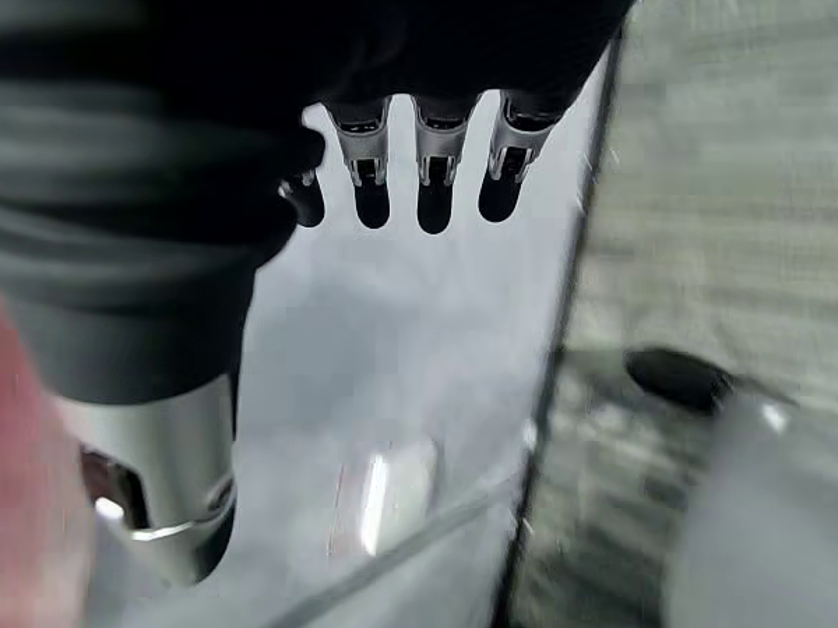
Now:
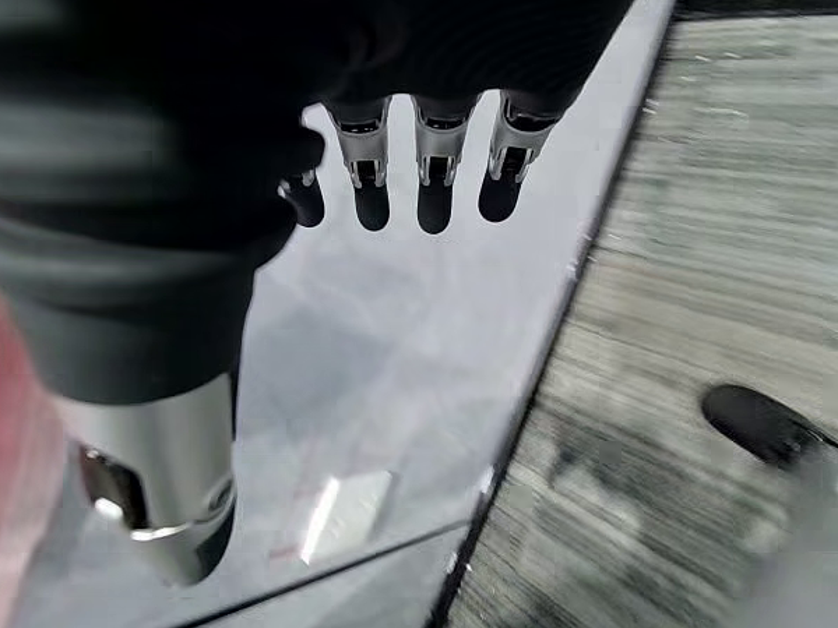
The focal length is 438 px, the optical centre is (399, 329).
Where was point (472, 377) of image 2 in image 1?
[497, 332]
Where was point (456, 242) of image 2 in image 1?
hidden
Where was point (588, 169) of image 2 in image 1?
hidden
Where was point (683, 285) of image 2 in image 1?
[698, 193]
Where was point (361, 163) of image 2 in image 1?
on the gripper
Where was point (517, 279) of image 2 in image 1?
[524, 222]
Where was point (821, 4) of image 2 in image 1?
out of view
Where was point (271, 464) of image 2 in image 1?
[312, 459]
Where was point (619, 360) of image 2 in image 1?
[643, 286]
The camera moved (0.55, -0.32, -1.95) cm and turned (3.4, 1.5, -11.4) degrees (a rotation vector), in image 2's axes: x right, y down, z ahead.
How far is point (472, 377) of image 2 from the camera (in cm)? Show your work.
Same point in image 1: (497, 332)
Lens distortion: small
With the camera's turn undone = (497, 332) rotated by (-3.4, -1.5, 11.4) degrees = (480, 376)
Shift in x = 480 − 472 = 8 px, too small to triangulate
Depth by eye ≈ 53.1 cm
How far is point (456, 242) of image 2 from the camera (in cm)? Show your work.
Same point in image 1: hidden, so can't triangulate
Depth by eye ≈ 41.7 cm
